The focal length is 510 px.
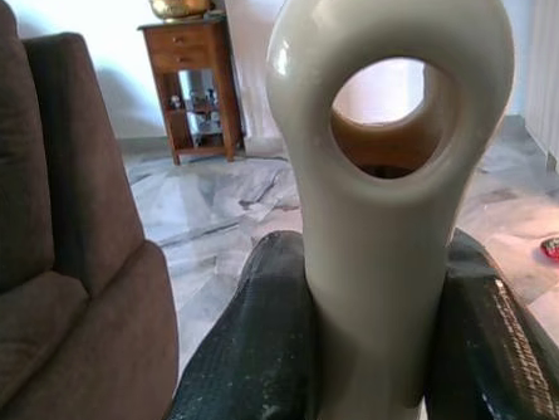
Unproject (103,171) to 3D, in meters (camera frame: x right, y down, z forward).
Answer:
(-0.298, -0.064, 0.906)

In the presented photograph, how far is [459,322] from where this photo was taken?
0.069m

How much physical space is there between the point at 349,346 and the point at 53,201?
864mm

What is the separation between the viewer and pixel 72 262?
0.857 metres

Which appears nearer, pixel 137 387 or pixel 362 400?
pixel 362 400

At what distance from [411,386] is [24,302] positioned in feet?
2.797

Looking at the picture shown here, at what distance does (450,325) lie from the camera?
71 mm

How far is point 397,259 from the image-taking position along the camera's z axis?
0.064 meters

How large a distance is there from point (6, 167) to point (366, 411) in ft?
2.831

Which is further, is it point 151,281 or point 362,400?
point 151,281

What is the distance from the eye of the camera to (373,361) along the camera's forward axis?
74 millimetres

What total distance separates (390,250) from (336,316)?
1.4cm

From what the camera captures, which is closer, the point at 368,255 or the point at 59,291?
the point at 368,255

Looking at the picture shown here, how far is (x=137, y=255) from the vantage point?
98.5 centimetres

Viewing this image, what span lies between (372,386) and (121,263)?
91.6 centimetres

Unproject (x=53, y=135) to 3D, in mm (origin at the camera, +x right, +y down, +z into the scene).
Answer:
(-356, -117, 850)

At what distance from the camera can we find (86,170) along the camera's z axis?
875mm

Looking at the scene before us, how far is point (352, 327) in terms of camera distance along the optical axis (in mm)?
71

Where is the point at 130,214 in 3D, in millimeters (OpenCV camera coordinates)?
(-276, 9, 980)

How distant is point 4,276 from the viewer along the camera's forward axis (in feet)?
2.726
